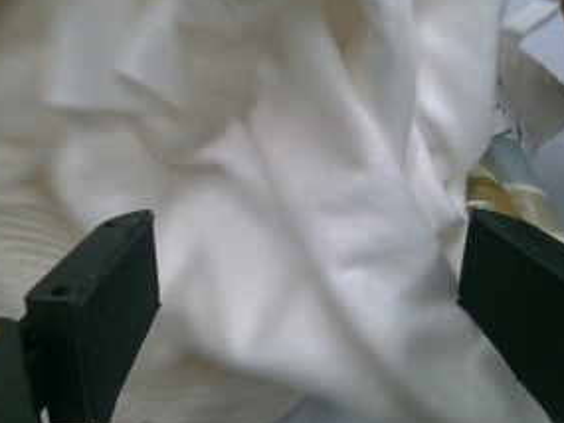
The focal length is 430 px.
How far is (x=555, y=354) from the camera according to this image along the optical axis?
0.073m

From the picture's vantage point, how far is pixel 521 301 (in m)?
0.080

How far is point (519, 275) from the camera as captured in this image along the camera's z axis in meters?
0.081

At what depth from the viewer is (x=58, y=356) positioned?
0.064 m

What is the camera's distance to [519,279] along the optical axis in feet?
0.266
